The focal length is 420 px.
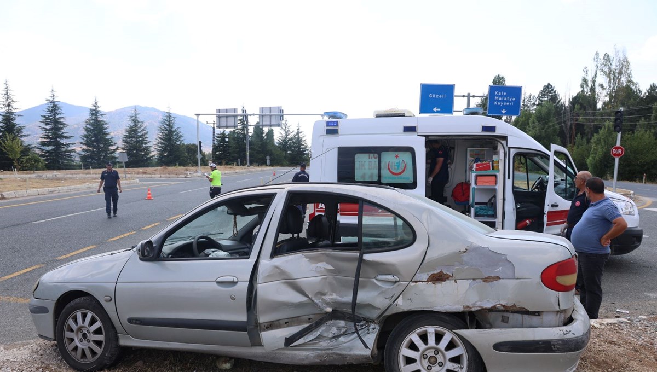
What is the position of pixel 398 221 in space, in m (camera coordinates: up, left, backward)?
(-0.27, -0.52, -3.07)

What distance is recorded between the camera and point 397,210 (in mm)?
3082

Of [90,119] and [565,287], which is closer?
[565,287]

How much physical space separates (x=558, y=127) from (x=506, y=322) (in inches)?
2616

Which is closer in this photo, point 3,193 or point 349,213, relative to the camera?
point 349,213

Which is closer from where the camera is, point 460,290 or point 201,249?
point 460,290

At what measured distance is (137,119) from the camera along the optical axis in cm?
7656

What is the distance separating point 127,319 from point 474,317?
9.01 feet

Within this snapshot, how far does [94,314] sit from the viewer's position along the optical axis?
3504 mm

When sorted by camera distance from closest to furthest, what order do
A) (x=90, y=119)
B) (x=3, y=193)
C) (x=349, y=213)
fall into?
(x=349, y=213) < (x=3, y=193) < (x=90, y=119)

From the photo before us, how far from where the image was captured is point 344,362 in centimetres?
307

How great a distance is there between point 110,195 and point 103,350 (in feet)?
35.5

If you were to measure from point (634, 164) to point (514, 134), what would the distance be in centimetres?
4351

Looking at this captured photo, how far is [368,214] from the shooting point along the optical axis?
3135mm

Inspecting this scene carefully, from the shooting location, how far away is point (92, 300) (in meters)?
3.54

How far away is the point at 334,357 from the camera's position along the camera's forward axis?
10.1 ft

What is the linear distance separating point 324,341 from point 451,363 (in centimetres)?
92

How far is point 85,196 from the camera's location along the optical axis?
19.8m

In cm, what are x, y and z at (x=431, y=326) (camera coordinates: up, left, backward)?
(-98, -71, -289)

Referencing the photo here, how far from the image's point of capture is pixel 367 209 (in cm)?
315

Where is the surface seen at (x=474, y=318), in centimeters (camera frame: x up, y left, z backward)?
(-94, -103, -295)

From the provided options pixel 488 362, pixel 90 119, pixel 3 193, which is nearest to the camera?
pixel 488 362

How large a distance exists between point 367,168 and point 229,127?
36156 mm
